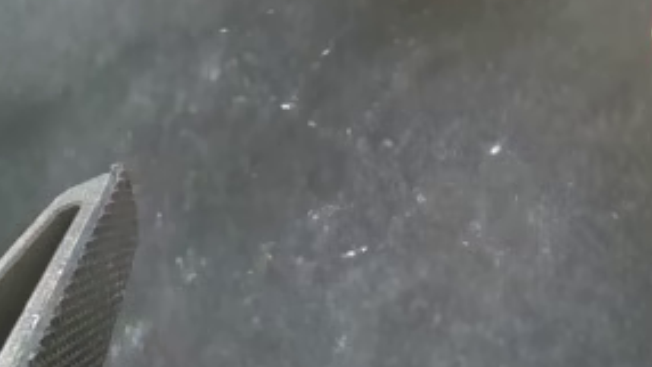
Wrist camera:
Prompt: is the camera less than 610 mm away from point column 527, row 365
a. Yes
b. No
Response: a.

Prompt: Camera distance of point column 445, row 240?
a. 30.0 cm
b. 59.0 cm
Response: a.

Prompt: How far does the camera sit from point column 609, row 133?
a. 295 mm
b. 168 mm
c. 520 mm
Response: a.

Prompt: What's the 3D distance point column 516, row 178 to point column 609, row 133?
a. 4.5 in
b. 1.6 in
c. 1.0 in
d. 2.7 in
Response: b.

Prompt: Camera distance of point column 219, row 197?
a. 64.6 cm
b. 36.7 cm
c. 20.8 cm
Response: b.

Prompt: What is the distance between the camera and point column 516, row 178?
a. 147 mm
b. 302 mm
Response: b.

